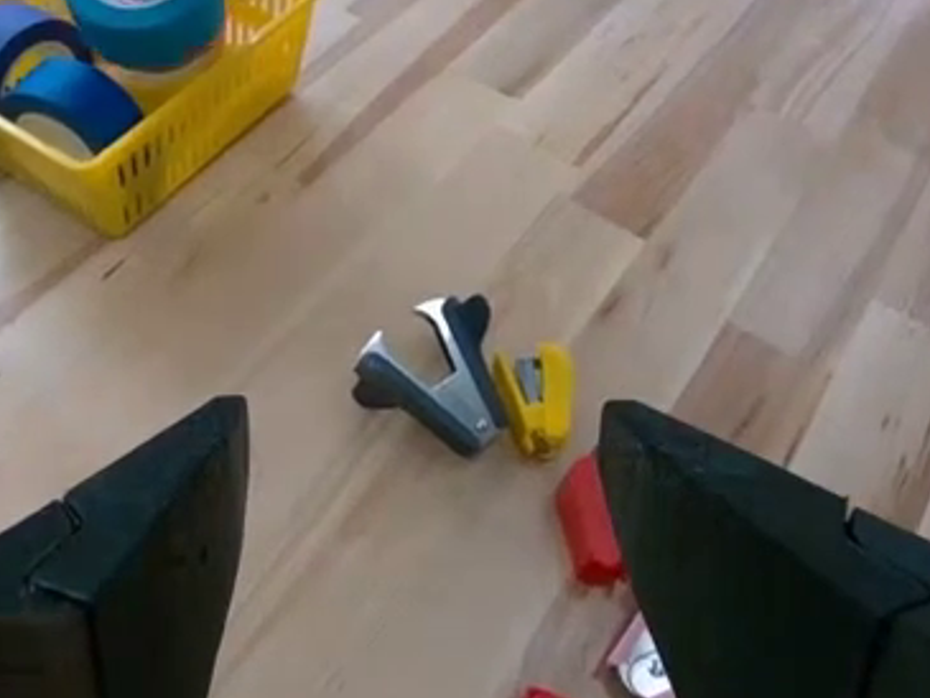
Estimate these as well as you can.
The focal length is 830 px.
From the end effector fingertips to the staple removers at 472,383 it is seven inches.
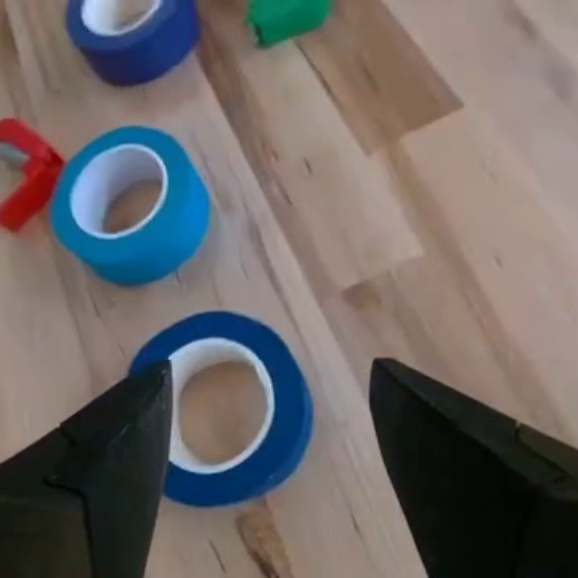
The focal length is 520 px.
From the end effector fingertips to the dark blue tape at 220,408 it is three inches.
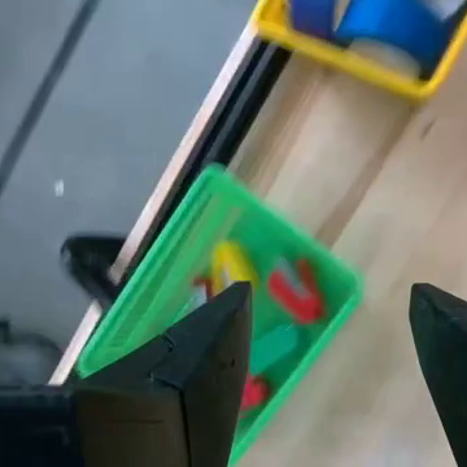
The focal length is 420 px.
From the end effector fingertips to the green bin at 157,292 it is seven inches.
